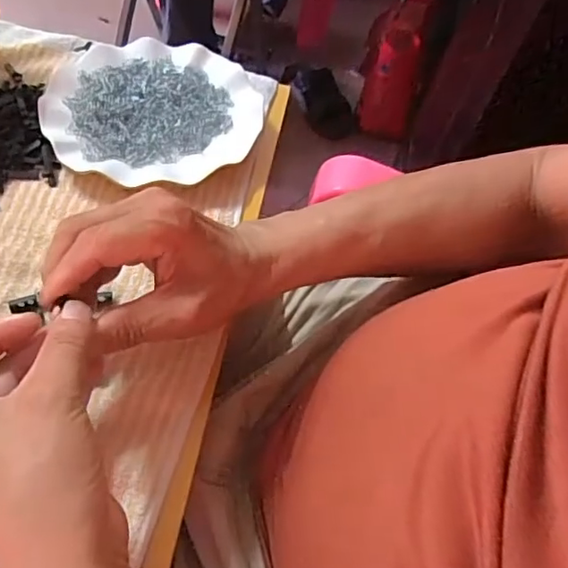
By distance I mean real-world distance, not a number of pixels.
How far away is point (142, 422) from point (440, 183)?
25.3cm

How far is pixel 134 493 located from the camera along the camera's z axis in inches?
12.43

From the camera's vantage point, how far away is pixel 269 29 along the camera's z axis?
57.40 inches

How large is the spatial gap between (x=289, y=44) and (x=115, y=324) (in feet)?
4.574

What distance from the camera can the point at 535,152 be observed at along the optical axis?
42.8 cm

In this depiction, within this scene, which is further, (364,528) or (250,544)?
(250,544)

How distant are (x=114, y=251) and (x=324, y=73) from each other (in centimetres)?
116.2

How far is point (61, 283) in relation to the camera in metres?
0.279

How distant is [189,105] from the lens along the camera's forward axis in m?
0.481

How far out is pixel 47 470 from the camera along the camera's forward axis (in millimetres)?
214

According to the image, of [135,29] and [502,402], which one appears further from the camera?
[135,29]

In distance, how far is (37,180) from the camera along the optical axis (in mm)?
421

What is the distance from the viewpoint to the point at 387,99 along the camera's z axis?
1277 mm

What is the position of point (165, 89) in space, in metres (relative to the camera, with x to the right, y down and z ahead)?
(-0.108, -0.175, 0.485)

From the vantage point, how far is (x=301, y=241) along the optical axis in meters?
0.356

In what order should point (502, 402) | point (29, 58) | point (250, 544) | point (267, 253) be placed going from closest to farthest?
point (502, 402) < point (267, 253) < point (250, 544) < point (29, 58)

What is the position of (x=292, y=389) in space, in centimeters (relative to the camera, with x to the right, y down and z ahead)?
(0.1, 7.0, 40.6)

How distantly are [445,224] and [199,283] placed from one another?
0.182 meters

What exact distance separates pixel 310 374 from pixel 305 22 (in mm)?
1348

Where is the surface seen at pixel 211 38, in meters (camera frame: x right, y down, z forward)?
(-0.187, -0.610, 1.348)

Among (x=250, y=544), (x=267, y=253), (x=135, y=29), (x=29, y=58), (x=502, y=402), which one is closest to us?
(x=502, y=402)

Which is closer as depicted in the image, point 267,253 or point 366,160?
point 267,253

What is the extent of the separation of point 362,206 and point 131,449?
20.9 cm
